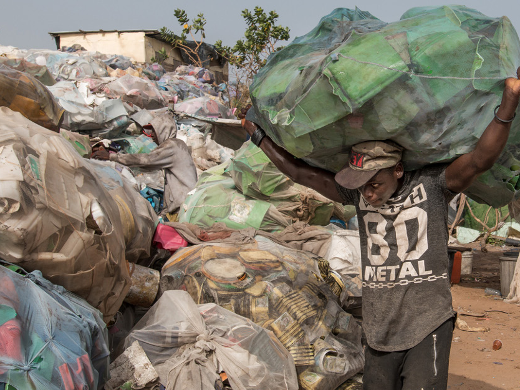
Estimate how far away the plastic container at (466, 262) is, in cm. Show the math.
Opposite edges: (467, 250), (466, 274)
Actual size ≈ 34.0 cm
Size in the image = √((467 - 466)² + (274 - 250)²) = 24 px
Focal length ≈ 510 px
Distance from the camera = focal length · actual size / size in the image = 510 · 34.0 / 24 = 722.5 cm
